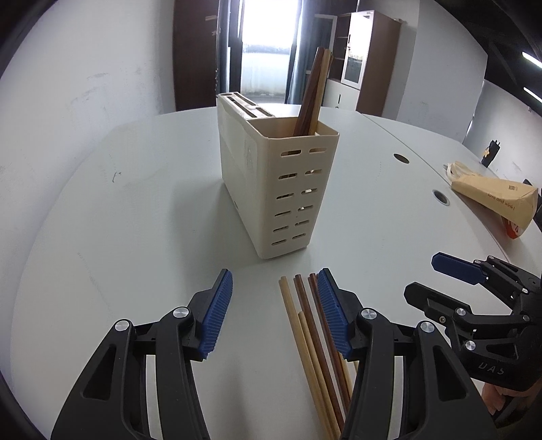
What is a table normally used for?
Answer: It gives a flat, raised surface for putting things on or working at.
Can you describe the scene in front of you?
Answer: A white table holds a tall cream holder with rows of slots in its side and dark brown sticks poking out of the top. Several thin sticks in pale and dark brown lie on the table between the black fingers of my gripper. Another black gripper is at the right, and a window and some cabinets are in the background.
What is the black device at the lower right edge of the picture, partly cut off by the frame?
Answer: Another robotic gripper
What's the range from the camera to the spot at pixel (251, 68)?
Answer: It's 245.6 cm away.
